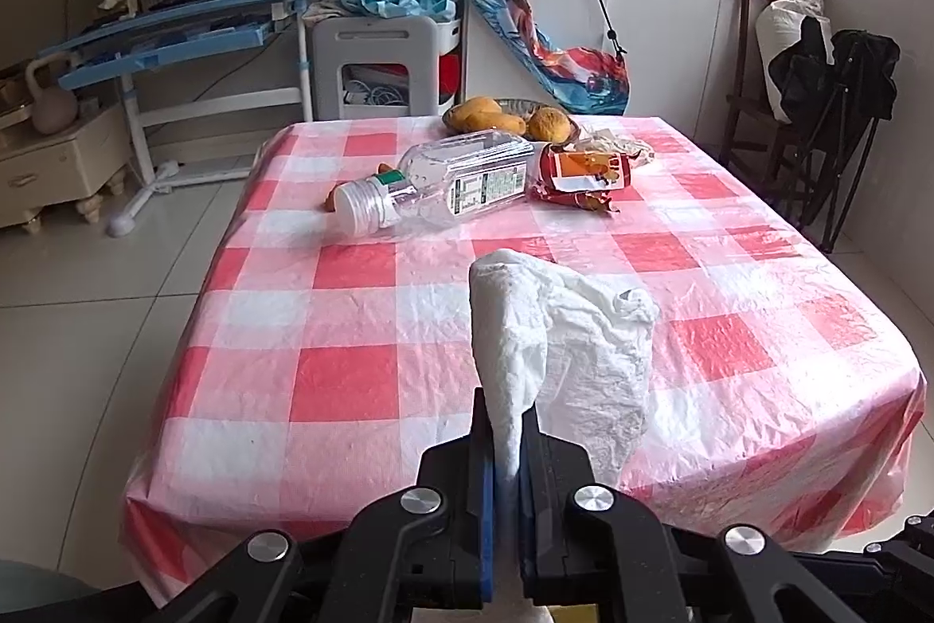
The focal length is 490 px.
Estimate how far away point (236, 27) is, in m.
0.840
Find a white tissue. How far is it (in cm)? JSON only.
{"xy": [564, 345], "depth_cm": 12.4}
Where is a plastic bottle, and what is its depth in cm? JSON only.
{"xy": [454, 179], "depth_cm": 34.1}
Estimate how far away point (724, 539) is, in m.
0.063
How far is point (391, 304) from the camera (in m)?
0.294
